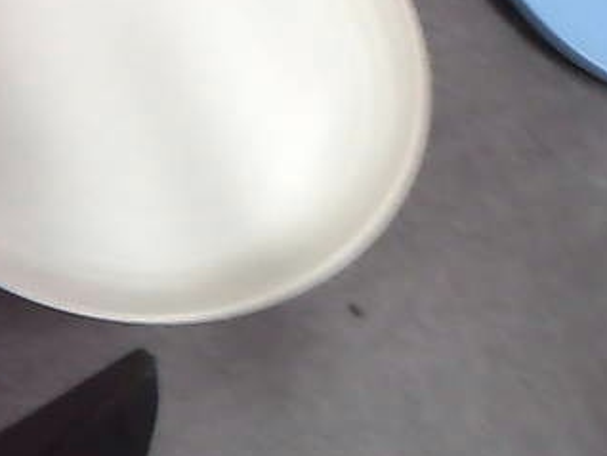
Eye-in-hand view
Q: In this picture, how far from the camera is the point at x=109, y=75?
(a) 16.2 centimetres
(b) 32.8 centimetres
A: (b) 32.8 centimetres
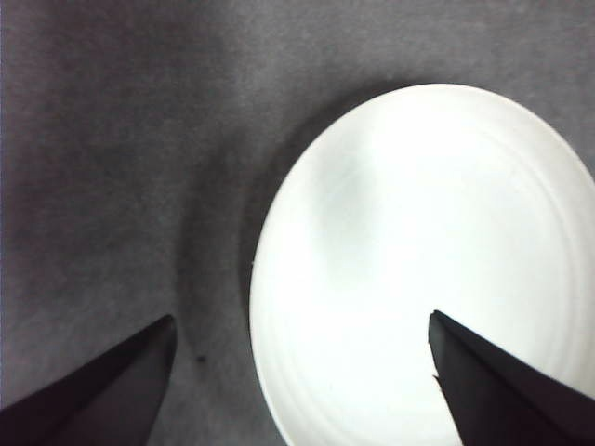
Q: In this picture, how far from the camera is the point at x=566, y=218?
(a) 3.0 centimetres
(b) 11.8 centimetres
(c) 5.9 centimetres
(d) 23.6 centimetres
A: (d) 23.6 centimetres
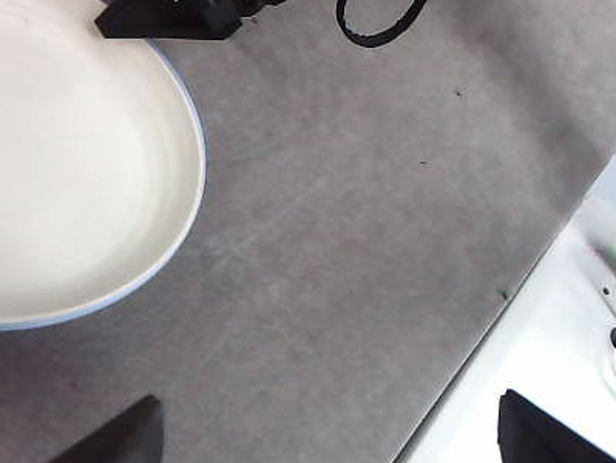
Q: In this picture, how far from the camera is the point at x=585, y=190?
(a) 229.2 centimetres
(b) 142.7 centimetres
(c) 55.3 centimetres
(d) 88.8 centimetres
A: (c) 55.3 centimetres
